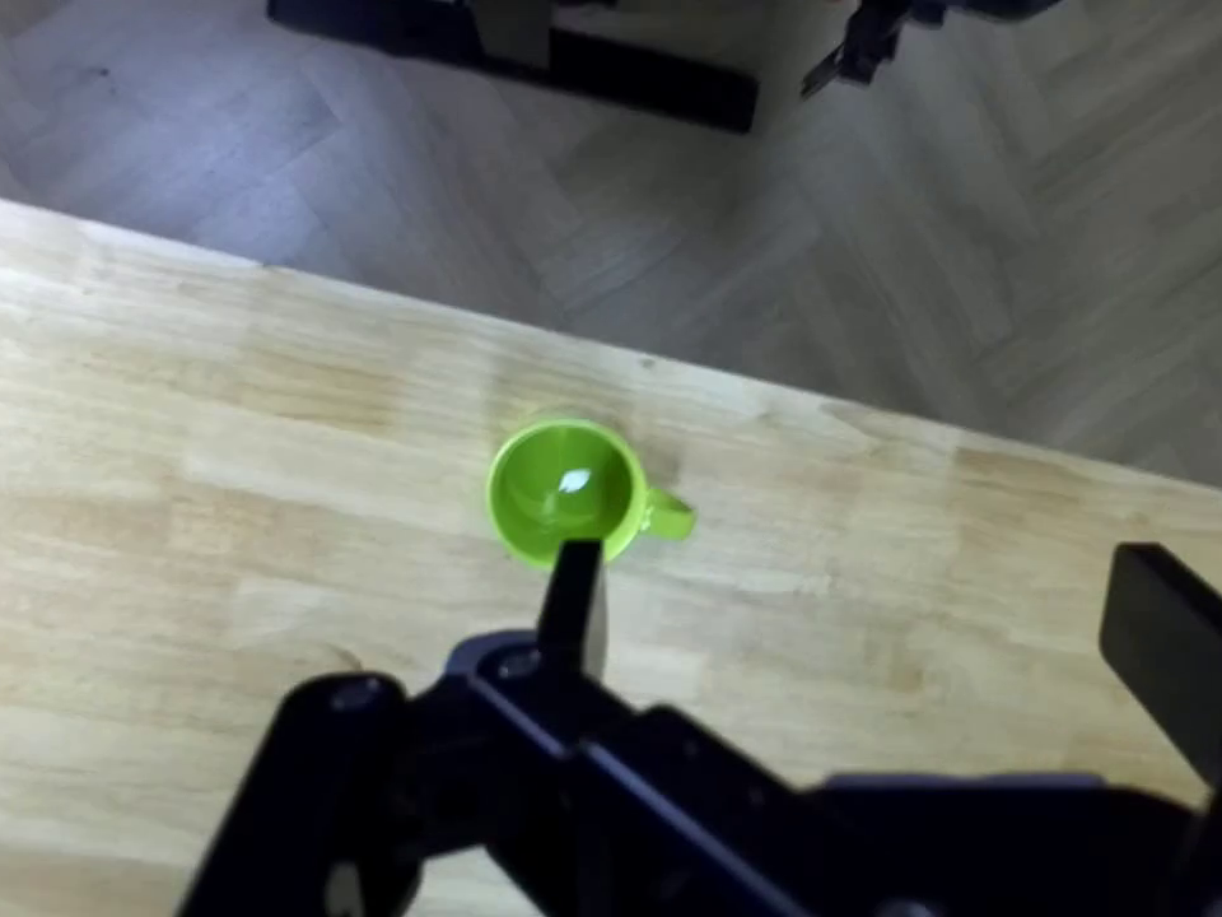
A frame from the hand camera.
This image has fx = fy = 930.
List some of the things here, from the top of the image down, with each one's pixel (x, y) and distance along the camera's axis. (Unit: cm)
black metal stand: [660, 83], 120.0 cm
green mug: [554, 482], 58.5 cm

